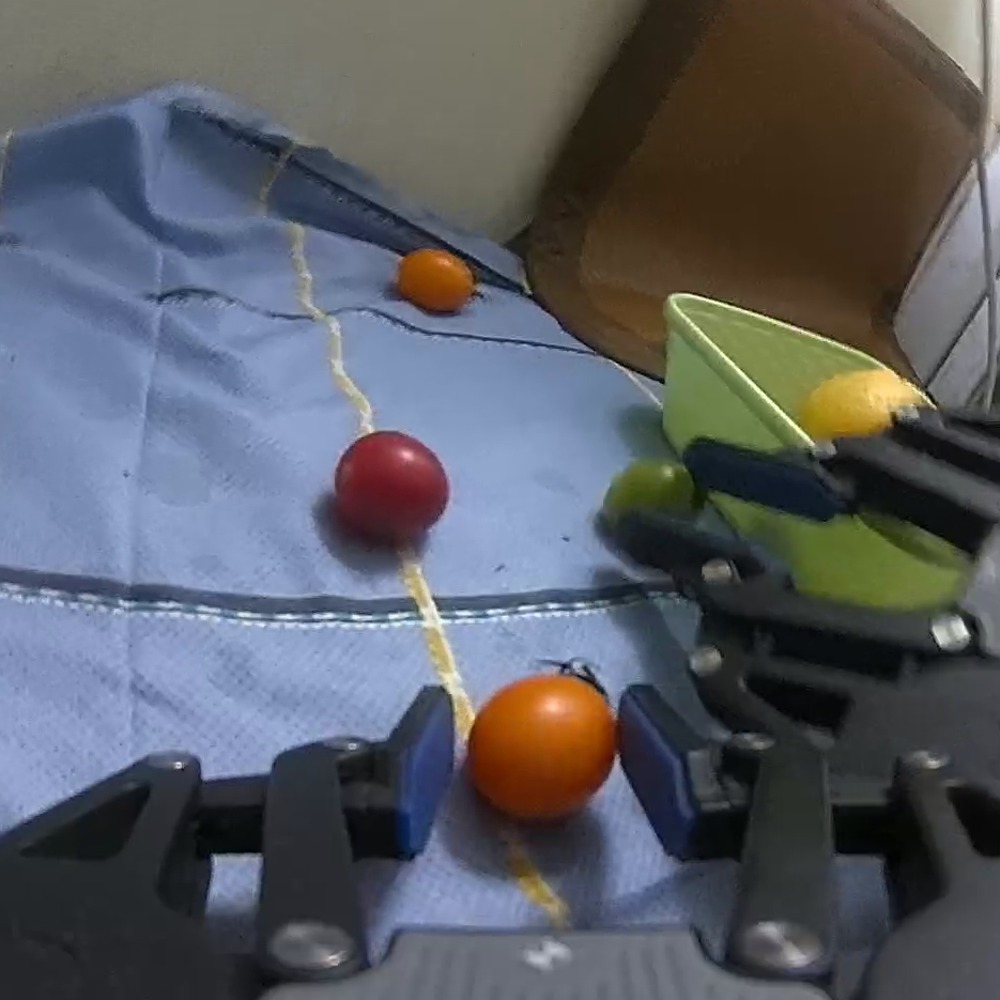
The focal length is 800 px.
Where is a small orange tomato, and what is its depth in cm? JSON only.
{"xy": [433, 281], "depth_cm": 35.0}
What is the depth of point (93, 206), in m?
0.280
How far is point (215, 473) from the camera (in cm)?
19.9
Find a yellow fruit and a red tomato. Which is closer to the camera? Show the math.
Yellow fruit: pixel (856, 402), depth ≈ 31.3 cm
Red tomato: pixel (393, 485), depth ≈ 19.6 cm
Compare the depths: 19.6 < 31.3
Closer: red tomato
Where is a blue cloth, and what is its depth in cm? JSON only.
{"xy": [77, 556], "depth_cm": 15.7}
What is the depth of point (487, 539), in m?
0.227
